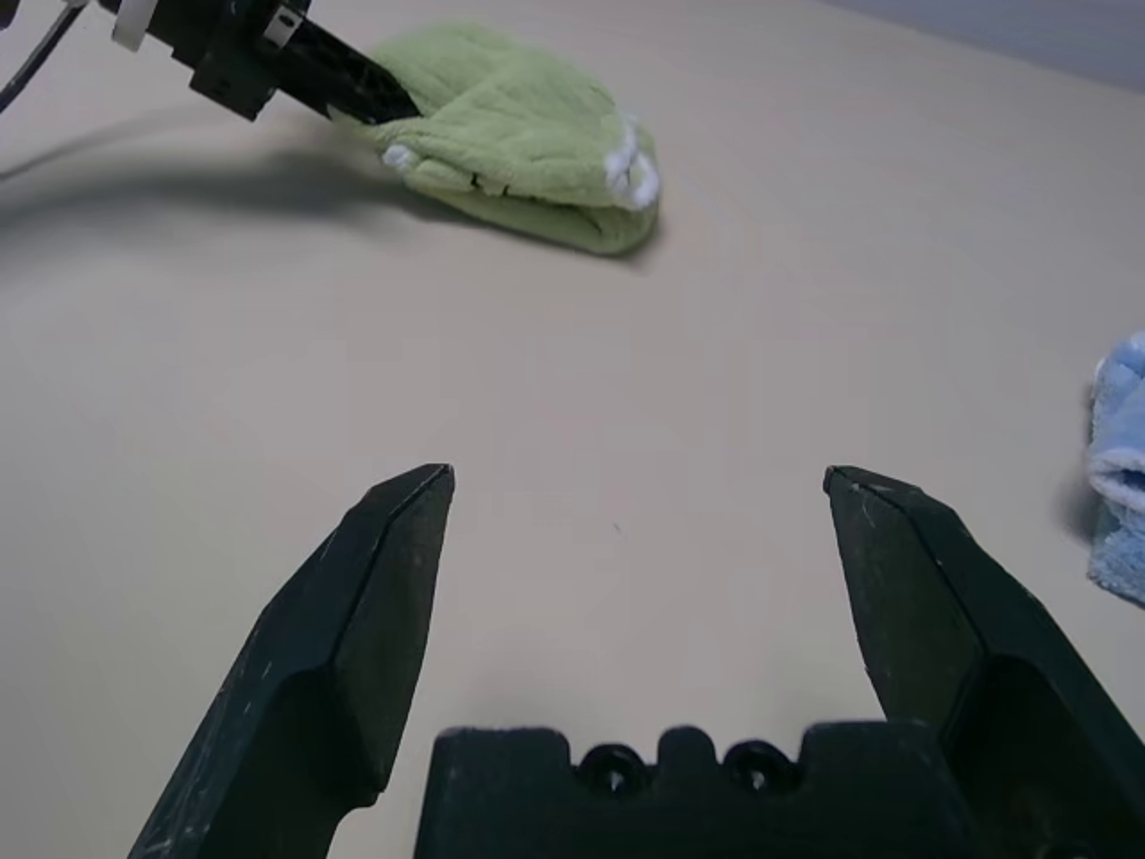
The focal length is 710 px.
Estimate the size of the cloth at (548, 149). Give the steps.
Real span ≈ 13.3 cm
Endpoints: (411, 95), (659, 194)
Span in pixels = √((659 − 411)² + (194 − 95)²) = 267 px
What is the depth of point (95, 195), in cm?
30.8
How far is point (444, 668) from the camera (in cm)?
18.1
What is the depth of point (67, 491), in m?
0.200
